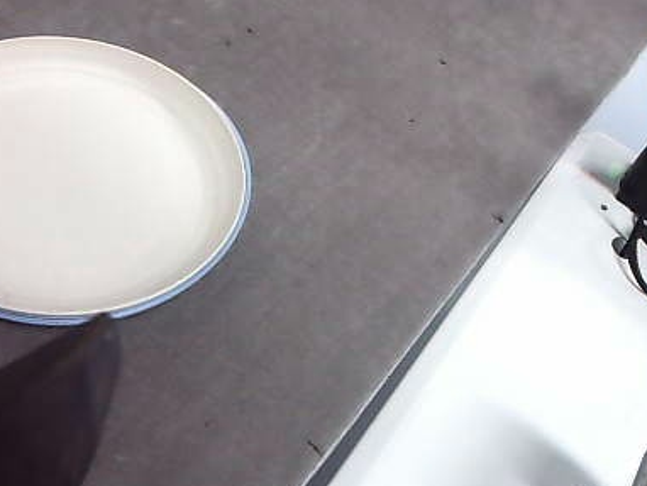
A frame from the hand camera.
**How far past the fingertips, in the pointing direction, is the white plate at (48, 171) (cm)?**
34.1

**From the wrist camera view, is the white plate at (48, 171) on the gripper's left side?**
yes

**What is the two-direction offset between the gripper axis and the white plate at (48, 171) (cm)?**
22.5 left / 11.3 down

